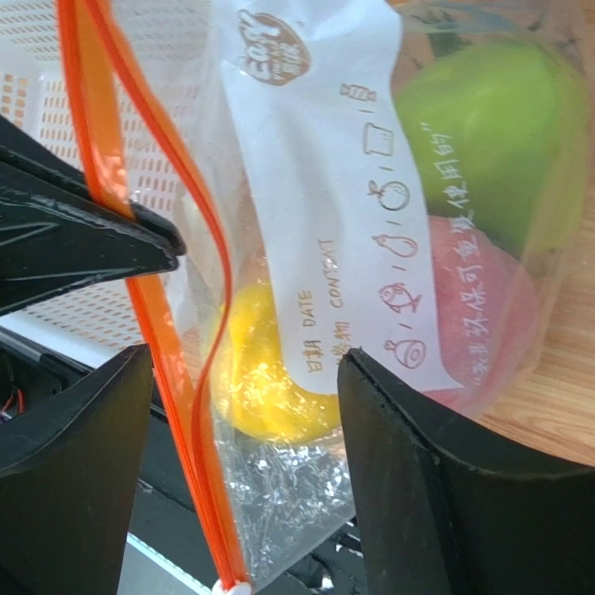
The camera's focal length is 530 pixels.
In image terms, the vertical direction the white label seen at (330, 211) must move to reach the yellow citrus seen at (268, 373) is down.
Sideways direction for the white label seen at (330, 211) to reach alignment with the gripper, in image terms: left.
